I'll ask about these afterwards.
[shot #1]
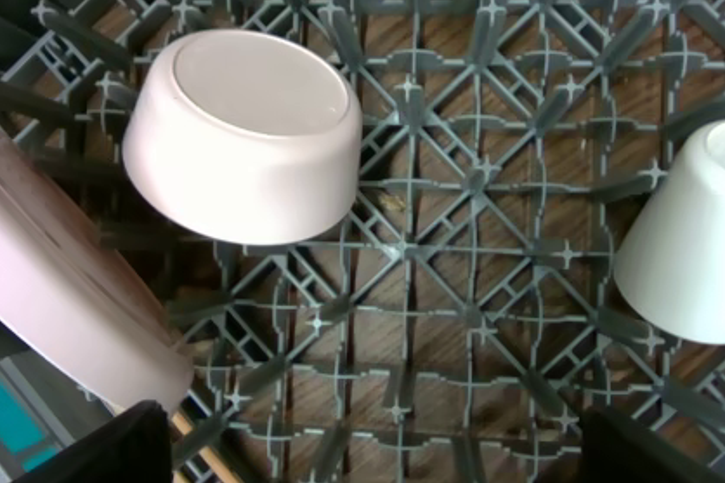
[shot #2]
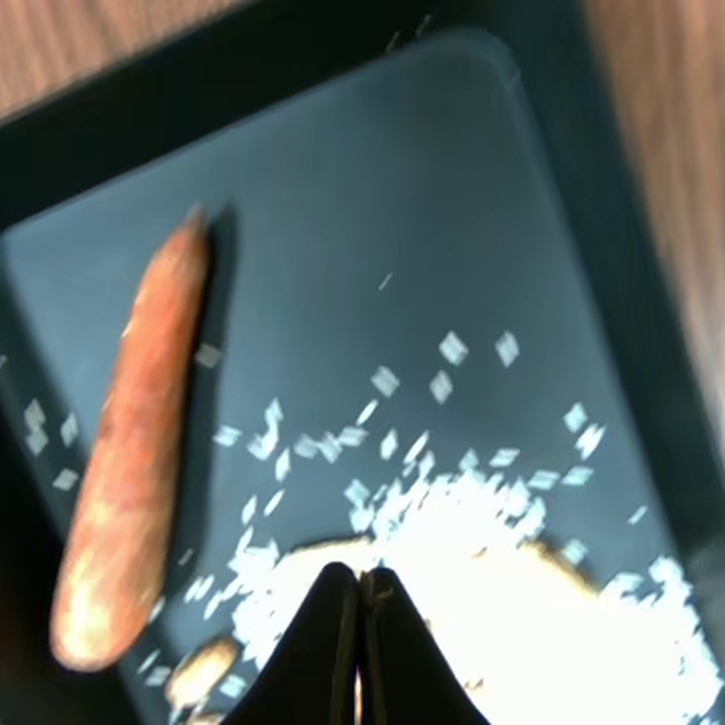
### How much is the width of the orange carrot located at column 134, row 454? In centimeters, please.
Approximately 2.2 cm.

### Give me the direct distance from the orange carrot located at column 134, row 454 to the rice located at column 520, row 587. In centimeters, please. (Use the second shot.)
~11.2 cm

